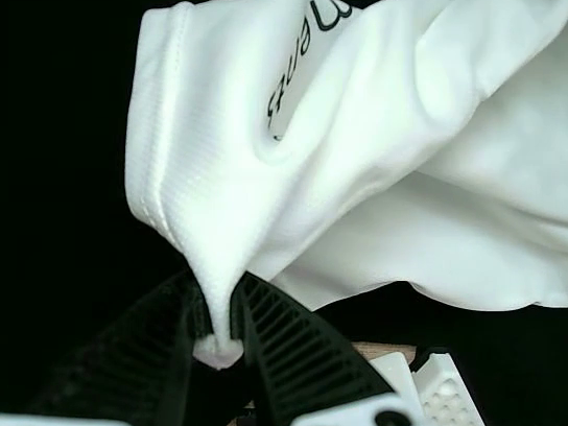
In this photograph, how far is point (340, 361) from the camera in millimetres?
94

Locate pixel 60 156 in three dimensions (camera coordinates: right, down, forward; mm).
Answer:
(-106, -27, 222)

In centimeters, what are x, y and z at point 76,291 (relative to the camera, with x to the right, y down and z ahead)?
(-11.0, 4.2, 24.8)

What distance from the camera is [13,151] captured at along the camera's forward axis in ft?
0.734

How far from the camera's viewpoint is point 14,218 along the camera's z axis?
0.773 ft

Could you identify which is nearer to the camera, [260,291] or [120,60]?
[260,291]

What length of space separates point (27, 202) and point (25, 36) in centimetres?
7.9

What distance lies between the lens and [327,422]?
0.078 meters

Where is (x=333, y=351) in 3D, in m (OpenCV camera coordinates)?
(0.010, 0.028, 0.096)

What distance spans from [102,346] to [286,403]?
0.038 m

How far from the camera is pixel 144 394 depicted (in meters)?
0.085

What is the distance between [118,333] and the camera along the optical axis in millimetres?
97

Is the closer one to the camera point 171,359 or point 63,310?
point 171,359

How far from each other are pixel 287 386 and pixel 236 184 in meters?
0.055

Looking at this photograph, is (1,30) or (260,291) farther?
(1,30)

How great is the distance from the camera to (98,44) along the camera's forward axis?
0.203 m

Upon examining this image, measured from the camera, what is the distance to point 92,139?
0.716 ft

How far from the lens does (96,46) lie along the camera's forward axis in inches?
8.00

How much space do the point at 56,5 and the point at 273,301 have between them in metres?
0.168

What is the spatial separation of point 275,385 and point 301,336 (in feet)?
0.047
